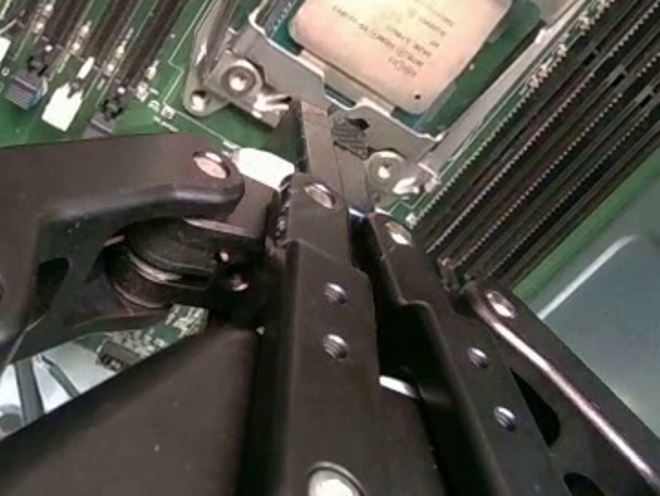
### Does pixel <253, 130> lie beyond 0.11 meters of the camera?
Yes.

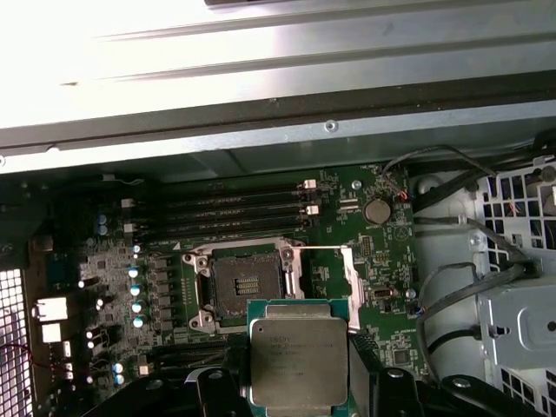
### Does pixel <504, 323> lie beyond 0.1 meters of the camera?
Yes.

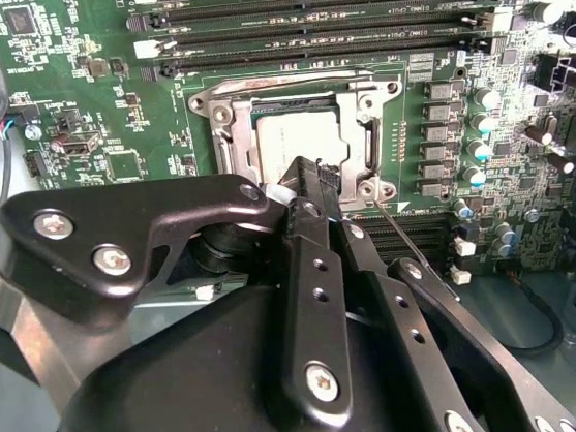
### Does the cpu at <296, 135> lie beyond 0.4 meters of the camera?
No.

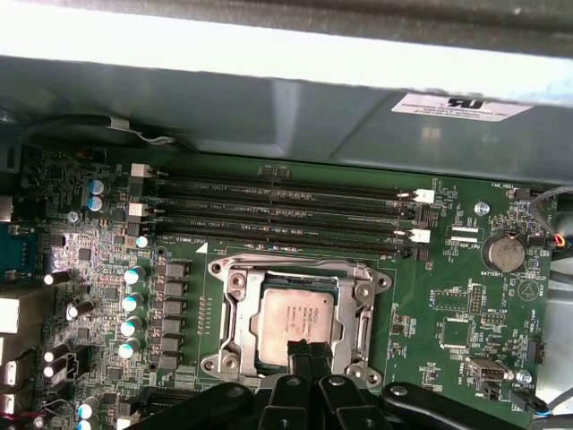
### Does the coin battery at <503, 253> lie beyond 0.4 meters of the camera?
No.

